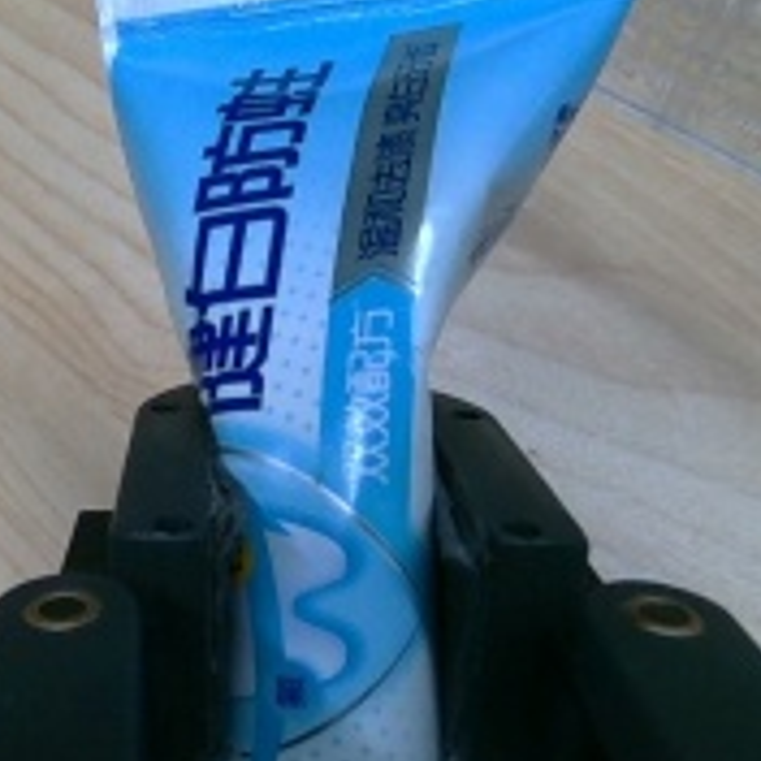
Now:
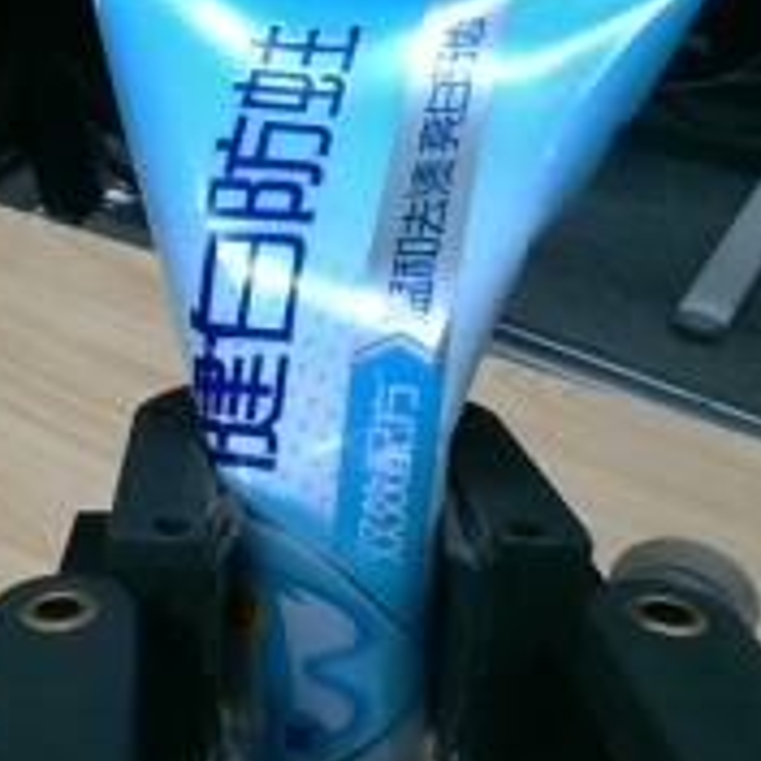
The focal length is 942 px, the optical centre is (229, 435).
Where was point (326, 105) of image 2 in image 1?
moved
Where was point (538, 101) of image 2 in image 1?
moved
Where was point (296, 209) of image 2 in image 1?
moved
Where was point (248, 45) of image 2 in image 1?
moved
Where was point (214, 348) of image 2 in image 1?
moved
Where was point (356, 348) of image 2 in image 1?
moved
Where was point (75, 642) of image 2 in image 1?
on the gripper
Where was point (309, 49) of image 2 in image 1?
moved
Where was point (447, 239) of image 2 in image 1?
moved
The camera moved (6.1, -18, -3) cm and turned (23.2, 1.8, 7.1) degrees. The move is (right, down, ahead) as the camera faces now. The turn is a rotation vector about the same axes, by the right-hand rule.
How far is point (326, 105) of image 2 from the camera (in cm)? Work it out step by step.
In image 1: it moved, so can't triangulate
Estimated depth ≈ 8.6 cm
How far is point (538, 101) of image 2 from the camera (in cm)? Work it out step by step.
In image 1: it moved, so can't triangulate
Estimated depth ≈ 8.4 cm
